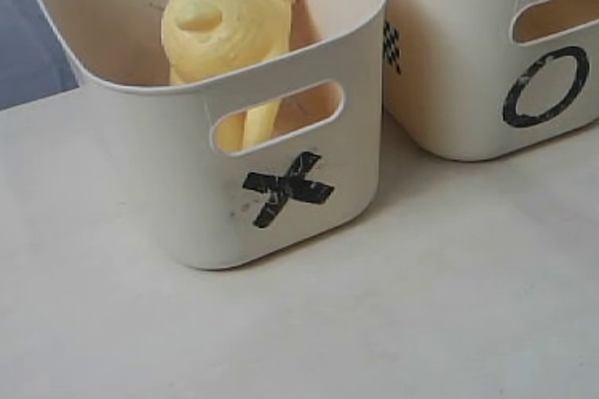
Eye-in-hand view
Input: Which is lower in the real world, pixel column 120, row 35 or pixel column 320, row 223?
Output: pixel column 320, row 223
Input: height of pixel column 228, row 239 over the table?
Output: 3.2 cm
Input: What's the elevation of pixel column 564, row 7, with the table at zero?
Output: 9.5 cm
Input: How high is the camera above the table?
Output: 35.5 cm
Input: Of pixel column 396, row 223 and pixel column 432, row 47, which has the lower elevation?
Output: pixel column 396, row 223
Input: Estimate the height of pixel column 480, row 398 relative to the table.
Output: 0.0 cm
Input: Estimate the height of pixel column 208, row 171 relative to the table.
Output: 8.8 cm
